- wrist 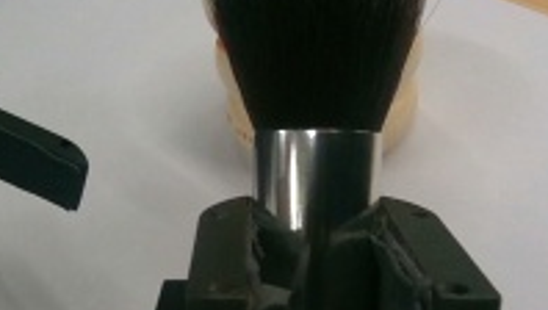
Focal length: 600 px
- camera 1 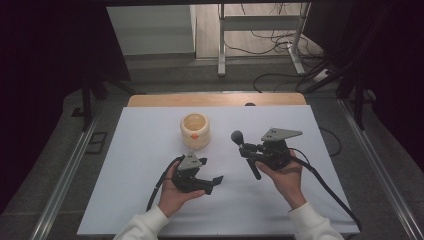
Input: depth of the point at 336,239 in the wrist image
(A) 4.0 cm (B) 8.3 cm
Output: B
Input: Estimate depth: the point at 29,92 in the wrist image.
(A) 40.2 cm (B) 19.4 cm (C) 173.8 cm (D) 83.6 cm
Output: A
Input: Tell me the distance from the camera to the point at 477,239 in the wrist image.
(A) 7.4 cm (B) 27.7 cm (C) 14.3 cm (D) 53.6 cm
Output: B
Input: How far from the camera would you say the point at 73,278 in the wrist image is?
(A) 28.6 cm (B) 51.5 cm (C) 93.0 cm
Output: A
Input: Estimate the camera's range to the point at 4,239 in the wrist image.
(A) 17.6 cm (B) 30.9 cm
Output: B
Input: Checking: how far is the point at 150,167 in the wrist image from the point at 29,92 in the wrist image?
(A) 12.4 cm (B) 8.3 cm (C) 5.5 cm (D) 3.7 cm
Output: A
